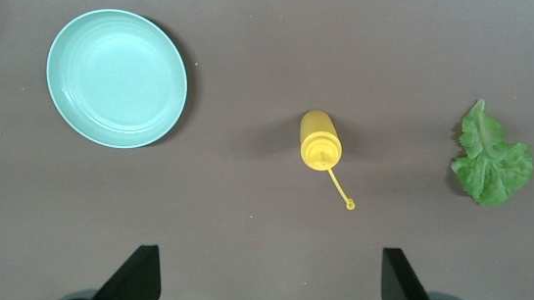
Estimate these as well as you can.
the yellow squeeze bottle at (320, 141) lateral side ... Right
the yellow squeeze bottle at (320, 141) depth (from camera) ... 17.1 inches
